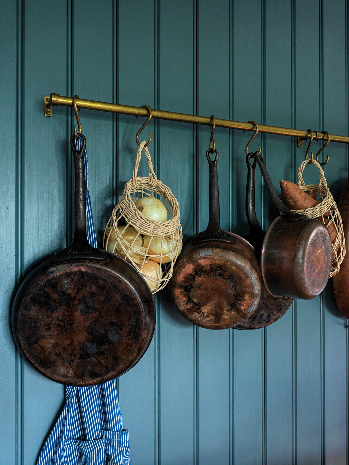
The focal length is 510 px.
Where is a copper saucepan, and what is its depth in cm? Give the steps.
Position in the image: (216, 271)
Edges: (214, 150), (216, 329)
Size in pixels = √((216 − 214)² + (329 − 150)²) = 179 px
True size ≈ 37.6 cm
Depth = focal length × true size / size in pixels = 510 × 37.6 / 179 = 107.1 cm
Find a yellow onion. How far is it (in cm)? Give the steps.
Position in the image: (126, 243)
Edges: (106, 229), (144, 257)
Size in pixels = √((144 − 106)² + (257 − 229)²) = 47 px
True size ≈ 9.4 cm
Depth = focal length × true size / size in pixels = 510 × 9.4 / 47 = 102.0 cm
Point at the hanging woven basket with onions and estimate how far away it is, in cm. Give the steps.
Position in the image: (146, 227)
Edges: (139, 144), (153, 292)
Size in pixels = √((153 − 139)² + (292 − 144)²) = 149 px
True size ≈ 29.7 cm
Depth = focal length × true size / size in pixels = 510 × 29.7 / 149 = 101.7 cm
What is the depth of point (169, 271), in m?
1.034
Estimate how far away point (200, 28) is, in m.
1.179
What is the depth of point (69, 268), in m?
0.960
